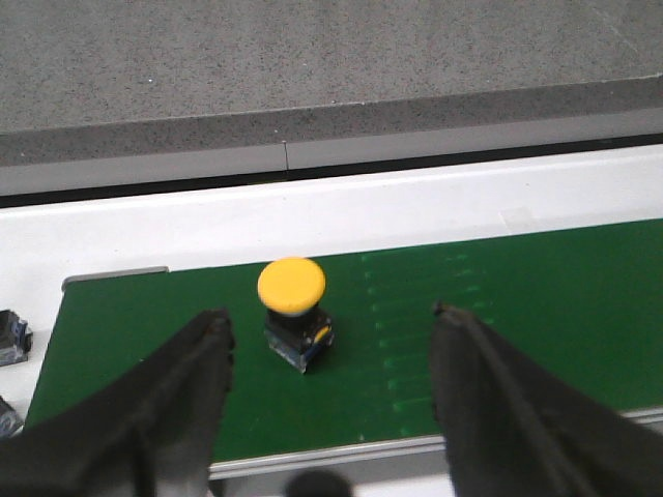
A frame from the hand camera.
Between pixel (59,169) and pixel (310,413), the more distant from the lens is pixel (59,169).
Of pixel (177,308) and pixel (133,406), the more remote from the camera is pixel (177,308).
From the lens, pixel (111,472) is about 65 mm away.
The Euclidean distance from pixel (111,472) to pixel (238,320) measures 297 mm.
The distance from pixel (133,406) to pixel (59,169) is 516 mm.
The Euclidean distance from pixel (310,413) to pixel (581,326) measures 190 mm.
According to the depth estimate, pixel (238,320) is 357 mm from the camera.
